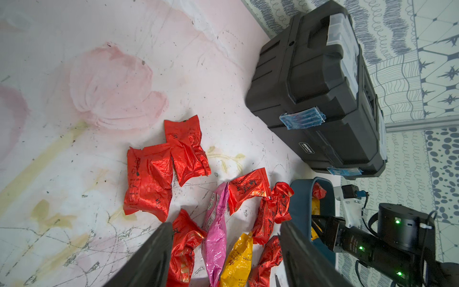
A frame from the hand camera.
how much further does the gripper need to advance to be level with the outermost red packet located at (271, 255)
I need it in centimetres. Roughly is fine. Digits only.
14

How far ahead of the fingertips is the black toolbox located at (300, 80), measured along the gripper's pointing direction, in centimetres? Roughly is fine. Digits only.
21

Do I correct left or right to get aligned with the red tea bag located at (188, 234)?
left

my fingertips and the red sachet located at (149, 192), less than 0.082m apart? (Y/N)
N

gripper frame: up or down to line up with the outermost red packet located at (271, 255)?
down

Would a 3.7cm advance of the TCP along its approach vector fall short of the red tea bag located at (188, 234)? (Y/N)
Y

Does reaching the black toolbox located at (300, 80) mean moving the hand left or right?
right

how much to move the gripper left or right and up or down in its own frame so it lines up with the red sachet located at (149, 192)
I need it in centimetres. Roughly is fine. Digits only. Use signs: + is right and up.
-9, -5

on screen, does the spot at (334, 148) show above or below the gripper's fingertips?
above

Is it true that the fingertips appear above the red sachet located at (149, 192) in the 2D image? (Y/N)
N

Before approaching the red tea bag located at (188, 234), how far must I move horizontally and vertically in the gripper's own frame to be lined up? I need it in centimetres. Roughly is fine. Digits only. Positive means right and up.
-5, -12

